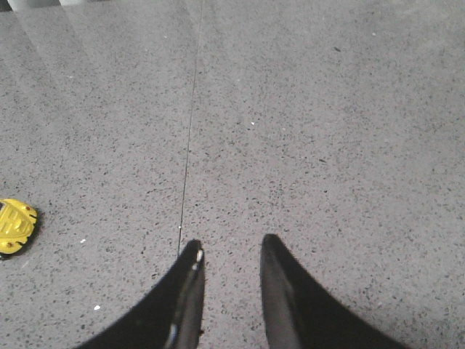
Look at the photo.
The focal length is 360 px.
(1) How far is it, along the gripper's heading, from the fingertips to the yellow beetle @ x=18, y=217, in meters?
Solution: About 0.158 m
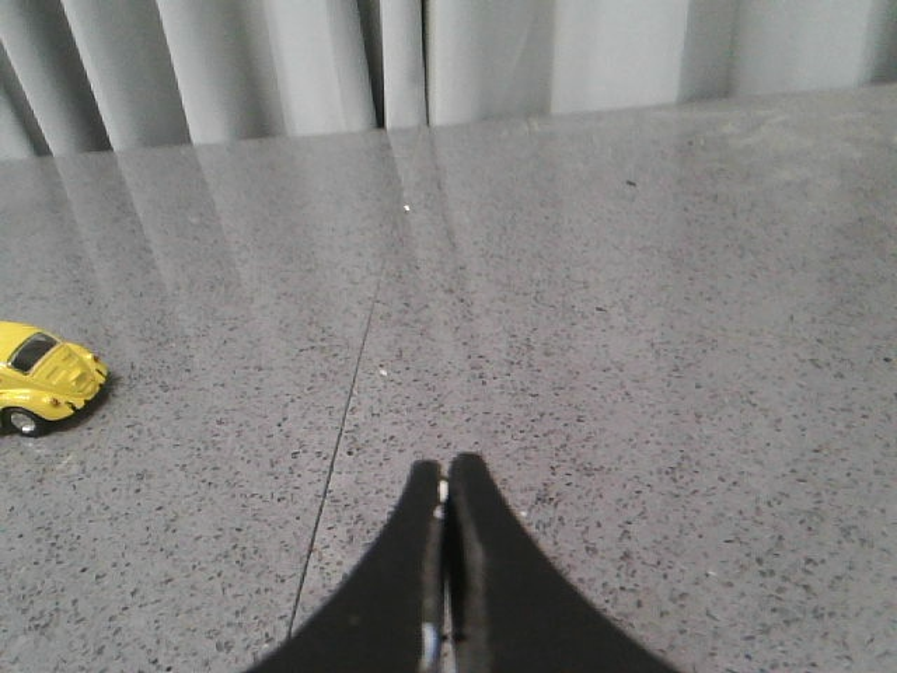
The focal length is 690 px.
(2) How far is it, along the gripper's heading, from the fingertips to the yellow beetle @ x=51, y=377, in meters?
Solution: About 0.187 m
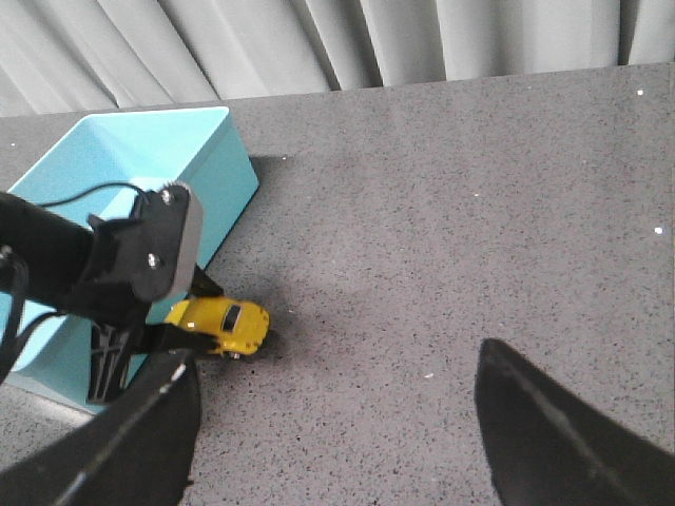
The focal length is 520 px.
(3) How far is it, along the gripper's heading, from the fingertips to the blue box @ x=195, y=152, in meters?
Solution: About 0.413 m
